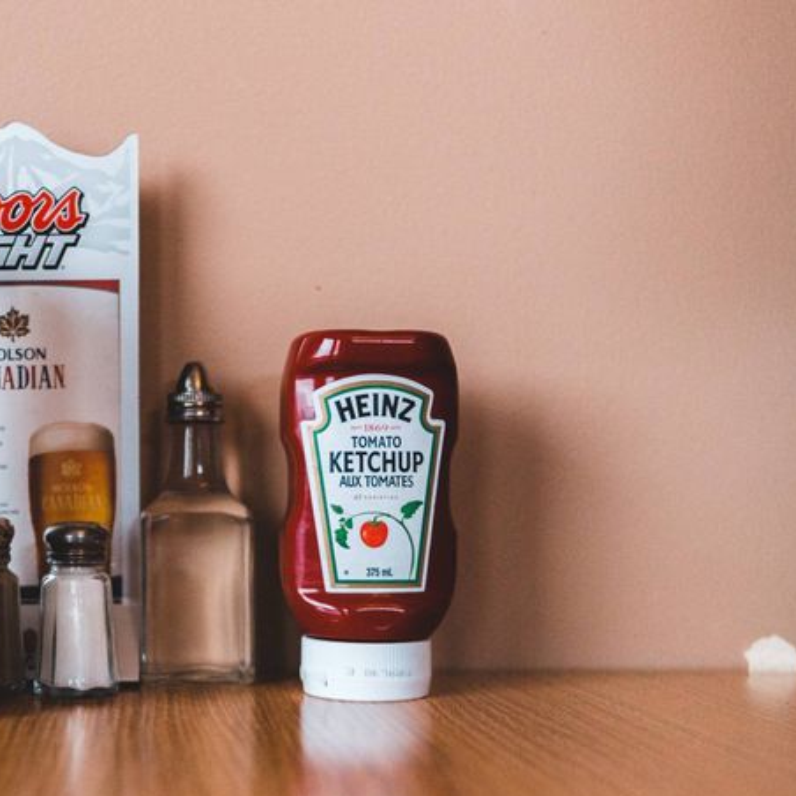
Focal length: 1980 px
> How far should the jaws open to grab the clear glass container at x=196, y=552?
approximately 5.3 centimetres
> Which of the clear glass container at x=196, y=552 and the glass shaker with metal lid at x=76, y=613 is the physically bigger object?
the clear glass container
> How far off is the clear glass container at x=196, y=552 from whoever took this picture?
approximately 99.5 centimetres
